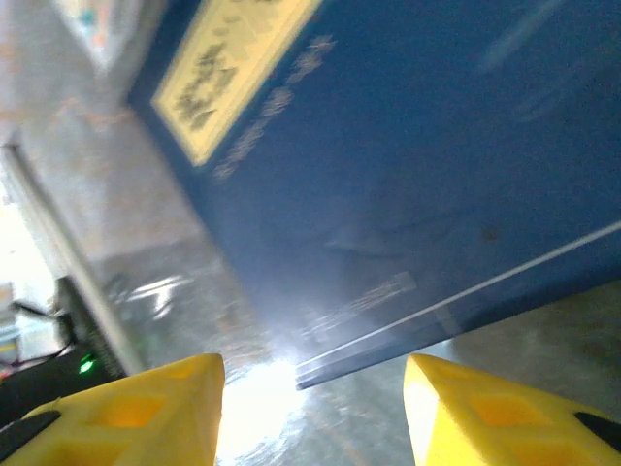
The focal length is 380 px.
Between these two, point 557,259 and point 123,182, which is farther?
point 123,182

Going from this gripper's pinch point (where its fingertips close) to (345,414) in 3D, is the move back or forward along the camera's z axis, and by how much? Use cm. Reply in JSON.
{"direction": "forward", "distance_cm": 3.8}

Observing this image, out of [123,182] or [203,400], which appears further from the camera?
[123,182]

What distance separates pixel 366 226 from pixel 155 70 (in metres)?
0.102

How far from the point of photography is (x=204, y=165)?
0.135 metres

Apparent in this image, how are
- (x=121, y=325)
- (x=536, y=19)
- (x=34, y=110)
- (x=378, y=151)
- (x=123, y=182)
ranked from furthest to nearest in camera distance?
(x=34, y=110) > (x=121, y=325) > (x=123, y=182) > (x=378, y=151) > (x=536, y=19)

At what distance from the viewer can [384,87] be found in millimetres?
86

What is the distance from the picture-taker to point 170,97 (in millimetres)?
138

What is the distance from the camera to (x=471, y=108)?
2.93 inches

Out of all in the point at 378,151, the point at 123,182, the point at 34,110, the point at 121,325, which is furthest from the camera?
the point at 34,110

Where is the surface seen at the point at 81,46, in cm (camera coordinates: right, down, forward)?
(-14.3, -11.2, 23.0)

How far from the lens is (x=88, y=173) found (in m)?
0.262

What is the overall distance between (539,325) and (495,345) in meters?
0.012

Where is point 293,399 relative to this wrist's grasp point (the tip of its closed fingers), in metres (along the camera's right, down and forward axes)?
(-0.009, 0.032, 0.057)

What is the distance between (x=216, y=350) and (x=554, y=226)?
0.525 ft

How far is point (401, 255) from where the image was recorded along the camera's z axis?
0.303 ft

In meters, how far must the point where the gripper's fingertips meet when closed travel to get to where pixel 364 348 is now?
0.020

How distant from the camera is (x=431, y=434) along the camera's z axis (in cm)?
7.4

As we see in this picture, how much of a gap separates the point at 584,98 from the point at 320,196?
6.3 centimetres

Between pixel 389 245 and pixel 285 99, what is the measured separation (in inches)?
1.96

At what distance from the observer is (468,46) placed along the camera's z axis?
0.238 feet

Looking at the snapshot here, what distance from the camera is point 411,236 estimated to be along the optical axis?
9.0 centimetres

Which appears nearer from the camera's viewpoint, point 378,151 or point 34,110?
point 378,151

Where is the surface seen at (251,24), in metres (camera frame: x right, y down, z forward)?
(-0.018, -0.057, 0.106)

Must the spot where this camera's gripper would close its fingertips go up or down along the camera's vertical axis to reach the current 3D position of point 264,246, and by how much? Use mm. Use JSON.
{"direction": "up", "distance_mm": 30}

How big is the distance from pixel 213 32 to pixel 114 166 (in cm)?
14.6

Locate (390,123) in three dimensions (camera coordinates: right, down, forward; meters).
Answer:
(0.017, -0.024, 0.087)
